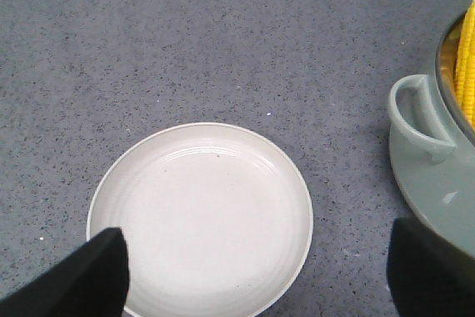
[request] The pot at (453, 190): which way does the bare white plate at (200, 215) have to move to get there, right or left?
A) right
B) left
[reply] A
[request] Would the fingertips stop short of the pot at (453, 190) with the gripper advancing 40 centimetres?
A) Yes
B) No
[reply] B
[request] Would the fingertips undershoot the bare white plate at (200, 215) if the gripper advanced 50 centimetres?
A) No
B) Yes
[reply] A
